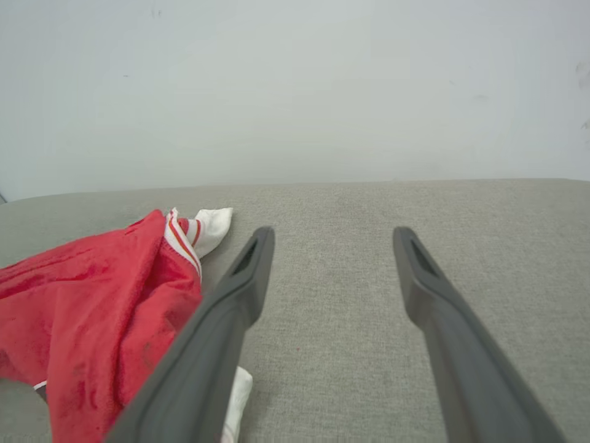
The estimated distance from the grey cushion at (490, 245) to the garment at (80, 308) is 365 mm.
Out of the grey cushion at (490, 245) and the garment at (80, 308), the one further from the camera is the grey cushion.
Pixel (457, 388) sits 58 mm from the camera.
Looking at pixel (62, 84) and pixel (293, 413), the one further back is pixel (62, 84).
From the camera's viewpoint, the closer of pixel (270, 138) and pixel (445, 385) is pixel (445, 385).
